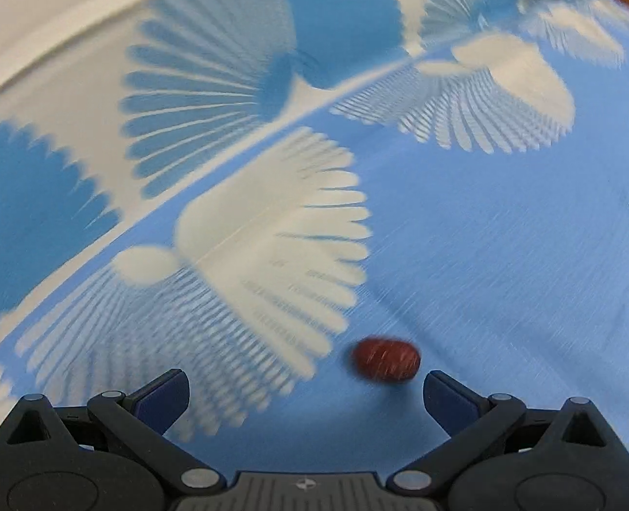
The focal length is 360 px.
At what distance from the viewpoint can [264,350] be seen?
0.627 feet

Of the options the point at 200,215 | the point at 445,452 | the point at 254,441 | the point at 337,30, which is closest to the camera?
the point at 445,452

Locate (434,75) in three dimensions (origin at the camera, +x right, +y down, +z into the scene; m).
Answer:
(0.113, -0.172, 0.299)

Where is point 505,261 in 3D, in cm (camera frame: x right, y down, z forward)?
(11.7, 0.2, 20.0)

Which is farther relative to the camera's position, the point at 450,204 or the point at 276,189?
the point at 276,189

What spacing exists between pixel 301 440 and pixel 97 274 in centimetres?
17.8

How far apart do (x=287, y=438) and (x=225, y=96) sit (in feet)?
0.746

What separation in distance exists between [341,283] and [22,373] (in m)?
0.239

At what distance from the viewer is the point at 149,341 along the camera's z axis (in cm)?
19.9

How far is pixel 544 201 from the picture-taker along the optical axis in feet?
0.719

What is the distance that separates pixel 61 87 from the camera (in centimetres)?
16.2

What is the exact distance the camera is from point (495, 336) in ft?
0.585

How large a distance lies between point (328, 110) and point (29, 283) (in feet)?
0.882

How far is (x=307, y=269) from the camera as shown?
0.697 feet

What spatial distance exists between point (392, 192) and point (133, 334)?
0.628 feet

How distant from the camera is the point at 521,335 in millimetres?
176

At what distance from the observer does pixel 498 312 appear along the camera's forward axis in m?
0.185

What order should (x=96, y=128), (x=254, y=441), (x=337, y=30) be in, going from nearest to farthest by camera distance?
1. (x=254, y=441)
2. (x=96, y=128)
3. (x=337, y=30)

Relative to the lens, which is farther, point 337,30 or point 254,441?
point 337,30

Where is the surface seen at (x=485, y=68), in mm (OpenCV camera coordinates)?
(173, -194, 302)

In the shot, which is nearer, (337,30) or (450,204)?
(450,204)

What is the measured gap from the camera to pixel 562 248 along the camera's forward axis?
0.653 feet

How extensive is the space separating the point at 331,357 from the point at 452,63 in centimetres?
30.7
